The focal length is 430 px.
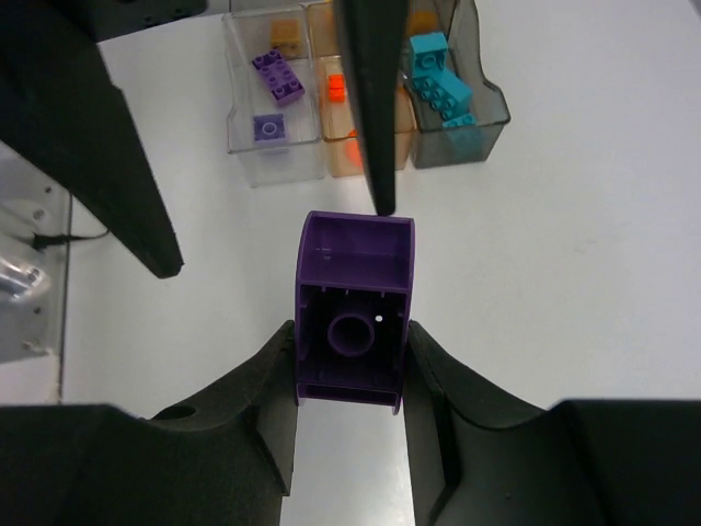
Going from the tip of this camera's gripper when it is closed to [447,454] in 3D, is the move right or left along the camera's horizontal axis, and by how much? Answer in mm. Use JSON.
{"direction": "right", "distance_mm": 18}

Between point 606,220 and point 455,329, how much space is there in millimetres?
180

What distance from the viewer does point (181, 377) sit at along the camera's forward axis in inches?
14.07

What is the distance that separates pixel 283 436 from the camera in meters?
0.107

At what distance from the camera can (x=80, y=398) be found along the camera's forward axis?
35.3cm

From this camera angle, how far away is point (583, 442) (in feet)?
0.119

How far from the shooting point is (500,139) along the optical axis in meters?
0.431

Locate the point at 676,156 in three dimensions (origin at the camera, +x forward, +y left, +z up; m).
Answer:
(0.421, -0.317, 0.108)

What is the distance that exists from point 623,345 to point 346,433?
9.55 inches

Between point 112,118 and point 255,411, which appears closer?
point 255,411

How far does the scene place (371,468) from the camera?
13.05 inches

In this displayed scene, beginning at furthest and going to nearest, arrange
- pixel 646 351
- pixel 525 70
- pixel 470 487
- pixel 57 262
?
pixel 525 70 → pixel 57 262 → pixel 646 351 → pixel 470 487

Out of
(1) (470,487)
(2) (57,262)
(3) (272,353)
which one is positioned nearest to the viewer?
(1) (470,487)

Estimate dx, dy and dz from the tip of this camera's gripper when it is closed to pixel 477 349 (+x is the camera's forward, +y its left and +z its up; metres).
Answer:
(0.212, -0.104, -0.046)

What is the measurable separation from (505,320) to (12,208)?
1.498 ft

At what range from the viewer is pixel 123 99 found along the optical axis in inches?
5.28

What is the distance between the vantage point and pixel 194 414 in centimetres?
7.3

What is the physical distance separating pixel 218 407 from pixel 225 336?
30.5 centimetres

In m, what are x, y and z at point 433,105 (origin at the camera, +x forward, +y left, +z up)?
(0.433, -0.078, 0.162)

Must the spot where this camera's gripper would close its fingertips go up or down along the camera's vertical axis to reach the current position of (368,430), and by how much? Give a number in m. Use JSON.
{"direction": "down", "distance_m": 0.107}

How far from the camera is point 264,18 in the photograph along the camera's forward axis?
41.4 cm

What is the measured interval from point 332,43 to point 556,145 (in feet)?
0.840

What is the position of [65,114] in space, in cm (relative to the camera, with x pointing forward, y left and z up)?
(9.9, 6.7, 3.5)

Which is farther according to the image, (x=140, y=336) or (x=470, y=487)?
(x=140, y=336)

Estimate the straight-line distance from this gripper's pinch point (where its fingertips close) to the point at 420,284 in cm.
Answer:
24.0

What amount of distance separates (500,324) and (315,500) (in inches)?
8.03
